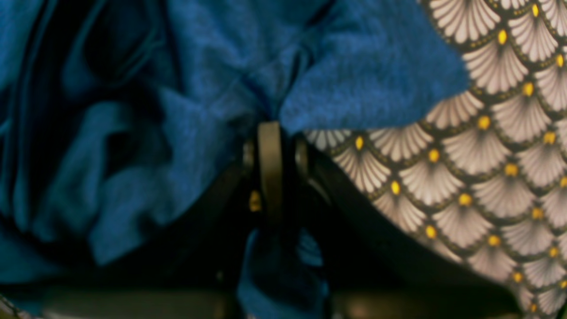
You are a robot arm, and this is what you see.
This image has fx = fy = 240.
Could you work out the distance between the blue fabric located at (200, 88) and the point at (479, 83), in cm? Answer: 12.8 cm
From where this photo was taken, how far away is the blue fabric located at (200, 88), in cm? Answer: 10.3 cm
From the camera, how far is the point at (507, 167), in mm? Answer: 120 mm
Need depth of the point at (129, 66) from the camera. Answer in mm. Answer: 103 mm
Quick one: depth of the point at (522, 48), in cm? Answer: 11.0 cm
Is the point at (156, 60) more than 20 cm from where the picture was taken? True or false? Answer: False
